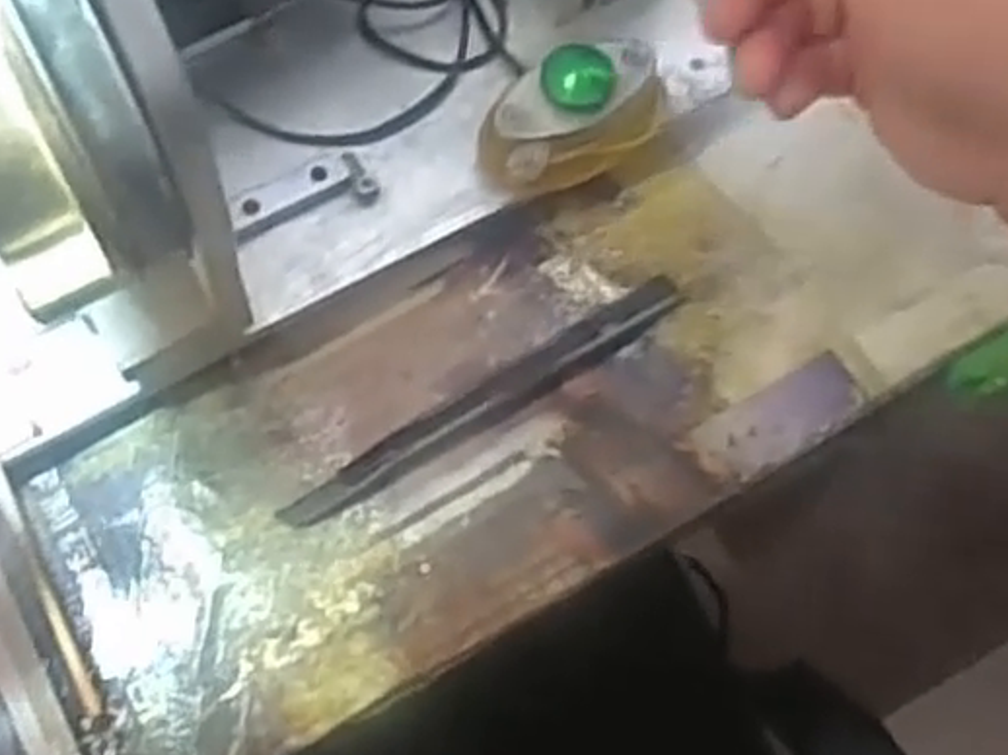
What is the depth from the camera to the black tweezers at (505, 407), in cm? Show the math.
Opposite edges: (288, 525), (679, 289)
True size across the view ≈ 14.8 cm
Size in pixels = √((679 - 288)² + (525 - 289)²) = 457 px
Focal length ≈ 1270 px
Depth = focal length × true size / size in pixels = 1270 × 14.8 / 457 = 41.1 cm
